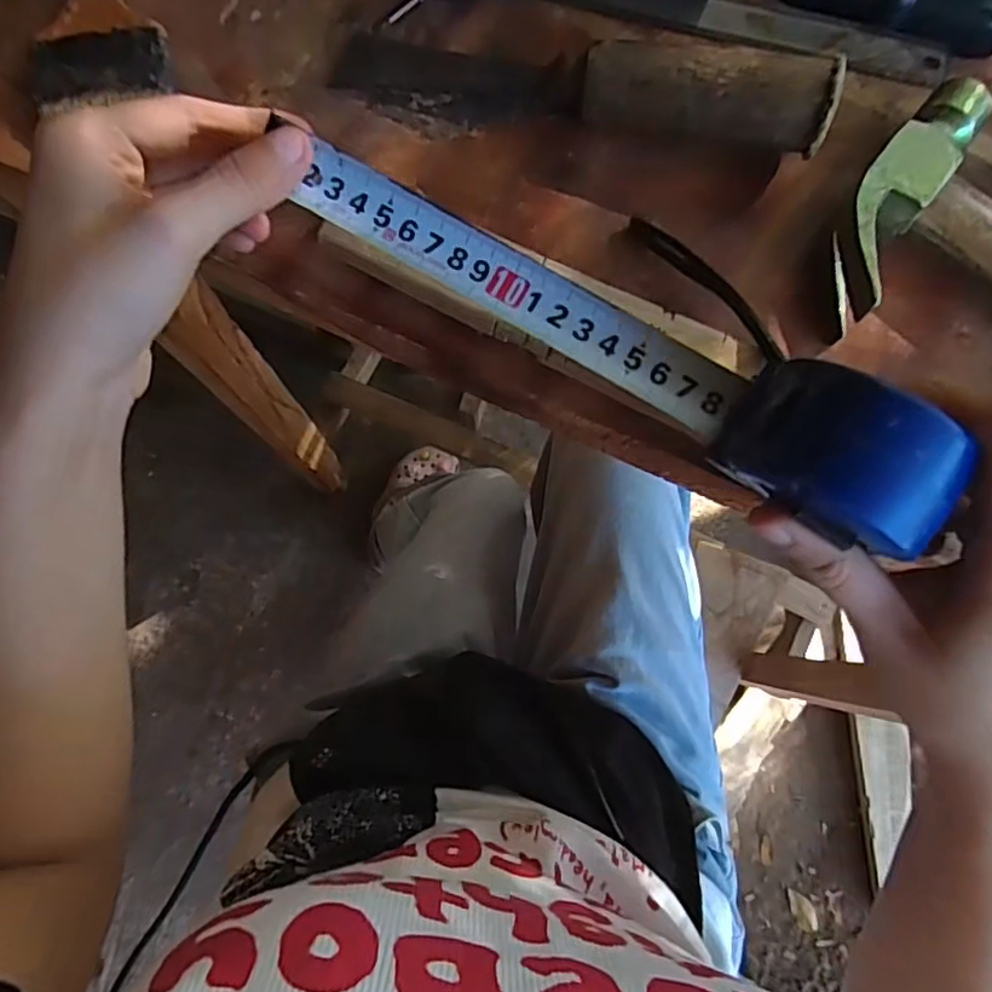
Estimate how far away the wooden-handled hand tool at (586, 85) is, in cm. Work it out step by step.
Edges: (338, 63), (837, 105)
Physical span parallel to the image plane ~ 21.7 cm
Span in pixels = sqrt((837 - 338)**2 + (105 - 63)**2) = 501 px
Focal length ~ 680 px
Depth = focal length * physical span / span in pixels = 680 * 21.7 / 501 = 29.5 cm
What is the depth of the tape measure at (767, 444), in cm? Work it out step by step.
Edges: (302, 181), (954, 509)
Physical span parallel to the image plane ~ 23.7 cm
Span in pixels = sqrt((954 - 302)**2 + (509 - 181)**2) = 730 px
Depth = focal length * physical span / span in pixels = 680 * 23.7 / 730 = 22.1 cm
